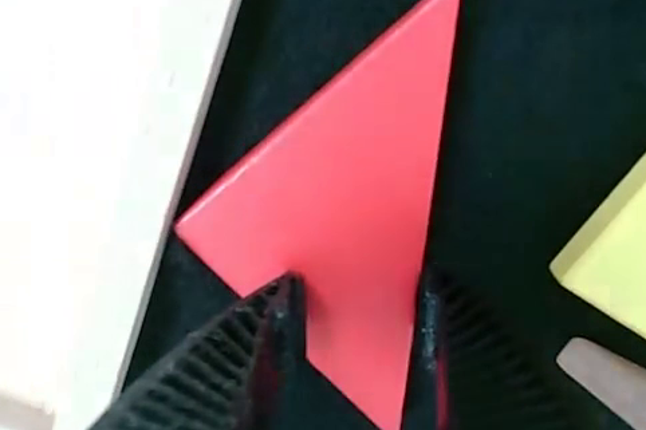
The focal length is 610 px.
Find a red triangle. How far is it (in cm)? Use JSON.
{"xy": [327, 201], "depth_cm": 11.6}
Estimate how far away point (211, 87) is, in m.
0.110
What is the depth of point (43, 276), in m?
0.123
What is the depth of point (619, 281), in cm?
11.8
